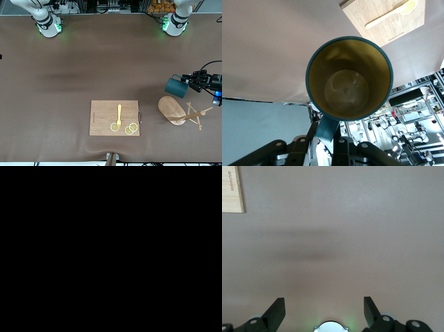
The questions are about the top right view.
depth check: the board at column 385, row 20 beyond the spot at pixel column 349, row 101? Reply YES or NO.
YES.
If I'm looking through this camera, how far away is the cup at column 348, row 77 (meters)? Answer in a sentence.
The depth of the cup at column 348, row 77 is 0.204 meters.
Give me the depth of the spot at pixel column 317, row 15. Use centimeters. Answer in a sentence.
The spot at pixel column 317, row 15 sits 42.7 centimeters from the camera.
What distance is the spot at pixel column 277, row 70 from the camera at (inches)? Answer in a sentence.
The range from the camera to the spot at pixel column 277, row 70 is 25.4 inches.
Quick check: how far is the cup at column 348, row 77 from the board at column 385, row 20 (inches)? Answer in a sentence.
A straight line from the cup at column 348, row 77 to the board at column 385, row 20 would be 16.2 inches long.
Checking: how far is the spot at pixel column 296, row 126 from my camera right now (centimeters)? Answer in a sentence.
From the lens, the spot at pixel column 296, row 126 is about 187.2 centimeters away.
